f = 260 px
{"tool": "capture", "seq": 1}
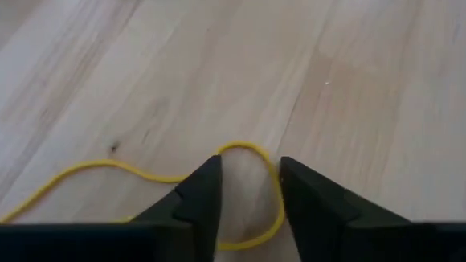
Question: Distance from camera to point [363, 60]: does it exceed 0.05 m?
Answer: Yep

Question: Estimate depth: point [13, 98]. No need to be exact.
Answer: ~0.10 m

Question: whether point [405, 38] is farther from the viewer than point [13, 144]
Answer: Yep

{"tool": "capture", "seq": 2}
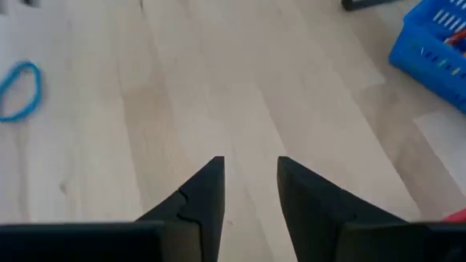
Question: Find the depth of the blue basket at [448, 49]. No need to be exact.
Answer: ~0.24 m

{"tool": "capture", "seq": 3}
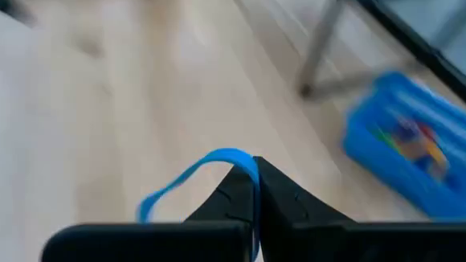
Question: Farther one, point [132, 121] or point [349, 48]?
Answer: Point [349, 48]

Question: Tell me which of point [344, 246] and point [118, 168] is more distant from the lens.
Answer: Point [118, 168]

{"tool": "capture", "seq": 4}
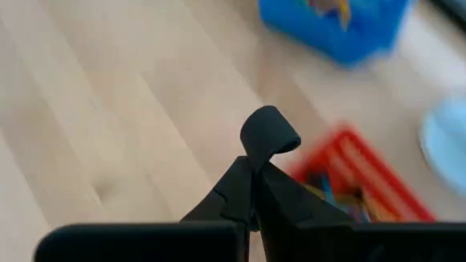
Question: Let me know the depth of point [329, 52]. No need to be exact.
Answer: ~0.30 m

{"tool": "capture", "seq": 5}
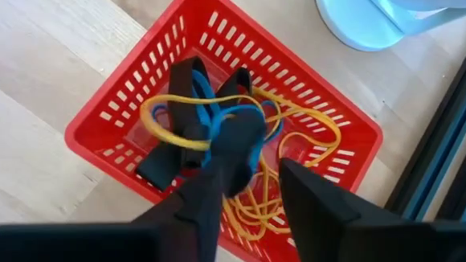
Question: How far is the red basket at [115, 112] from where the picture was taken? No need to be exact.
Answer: ~0.15 m

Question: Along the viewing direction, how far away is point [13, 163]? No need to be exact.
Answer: ~0.16 m

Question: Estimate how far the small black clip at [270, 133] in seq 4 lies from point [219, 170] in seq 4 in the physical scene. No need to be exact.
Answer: ~0.17 m

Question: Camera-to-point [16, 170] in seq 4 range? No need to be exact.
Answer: ~0.24 m

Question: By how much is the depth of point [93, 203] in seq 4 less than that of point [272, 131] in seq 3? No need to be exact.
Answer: 0.09 m

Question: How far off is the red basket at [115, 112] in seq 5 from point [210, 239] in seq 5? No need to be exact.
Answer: ~0.11 m

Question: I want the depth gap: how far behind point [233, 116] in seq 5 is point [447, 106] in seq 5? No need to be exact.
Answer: ~0.10 m

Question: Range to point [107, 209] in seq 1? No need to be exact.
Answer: ~0.09 m

